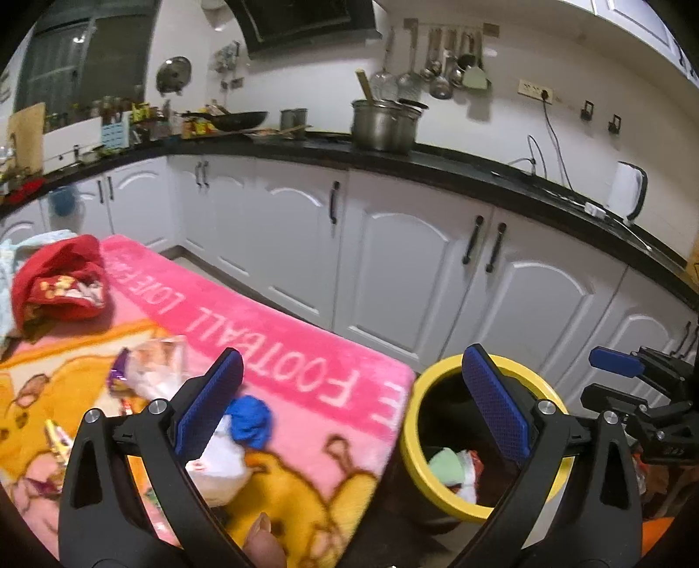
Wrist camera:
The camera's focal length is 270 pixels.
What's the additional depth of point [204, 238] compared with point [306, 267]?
Relative to point [306, 267], point [204, 238] is further back by 34.6 cm.
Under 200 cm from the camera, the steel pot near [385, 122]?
Yes
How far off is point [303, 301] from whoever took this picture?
In this image, the depth of point [303, 301] is roughly 101.1 cm.
